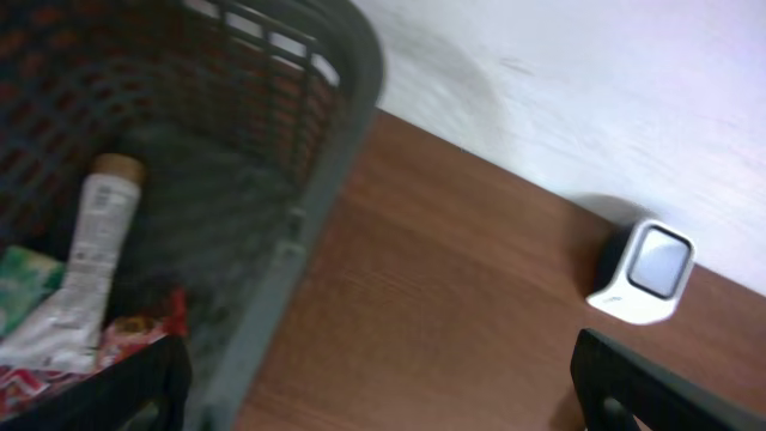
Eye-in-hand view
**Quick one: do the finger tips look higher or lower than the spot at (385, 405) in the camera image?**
The finger tips are higher in the camera image.

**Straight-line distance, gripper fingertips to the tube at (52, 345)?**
Around 39.0 cm to the tube at (52, 345).

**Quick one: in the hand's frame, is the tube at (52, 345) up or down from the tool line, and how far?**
The gripper should go 17.9 cm down.

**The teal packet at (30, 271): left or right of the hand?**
Left, I think.

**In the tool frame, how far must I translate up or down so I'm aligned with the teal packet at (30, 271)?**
You'd move 12.5 cm down.

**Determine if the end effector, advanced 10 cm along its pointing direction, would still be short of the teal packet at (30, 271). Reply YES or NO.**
YES.

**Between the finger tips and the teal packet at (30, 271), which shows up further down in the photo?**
The finger tips are further down in the photo.

